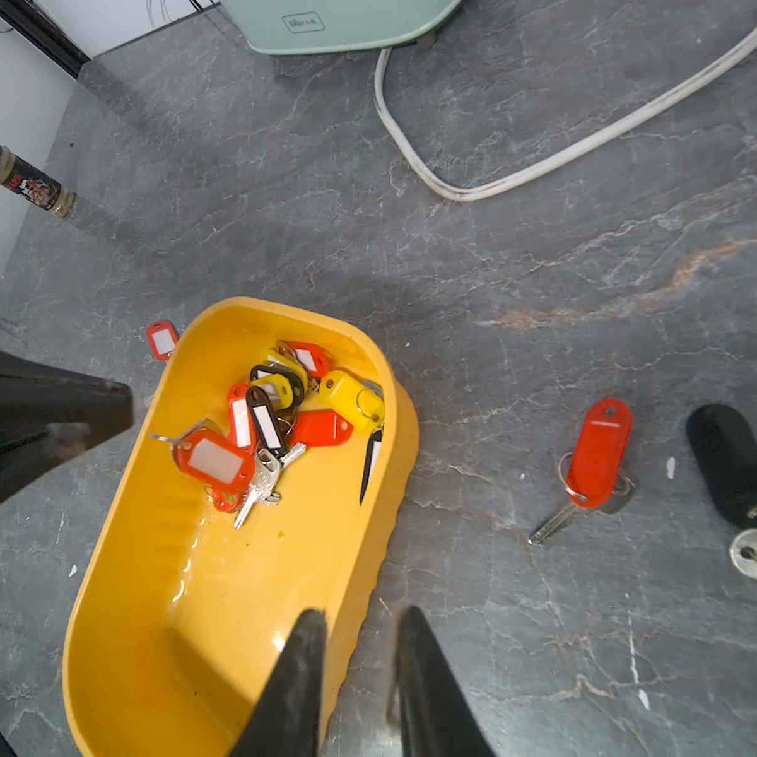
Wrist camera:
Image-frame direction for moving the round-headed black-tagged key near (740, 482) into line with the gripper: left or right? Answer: left
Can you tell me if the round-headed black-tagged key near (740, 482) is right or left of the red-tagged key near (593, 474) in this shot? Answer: right
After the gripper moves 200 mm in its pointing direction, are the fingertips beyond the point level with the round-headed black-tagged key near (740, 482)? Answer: yes
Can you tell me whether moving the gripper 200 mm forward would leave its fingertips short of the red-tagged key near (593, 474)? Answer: no
